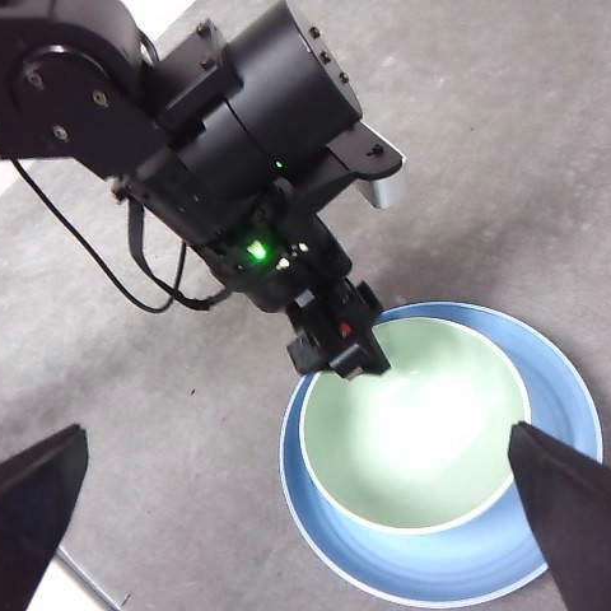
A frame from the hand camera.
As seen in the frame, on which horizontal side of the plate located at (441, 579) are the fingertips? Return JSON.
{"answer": "left"}
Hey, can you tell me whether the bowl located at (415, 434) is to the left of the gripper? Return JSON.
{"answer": false}
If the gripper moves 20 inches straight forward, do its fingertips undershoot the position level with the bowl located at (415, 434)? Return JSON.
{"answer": false}
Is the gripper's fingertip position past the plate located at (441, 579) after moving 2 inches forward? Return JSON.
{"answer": false}
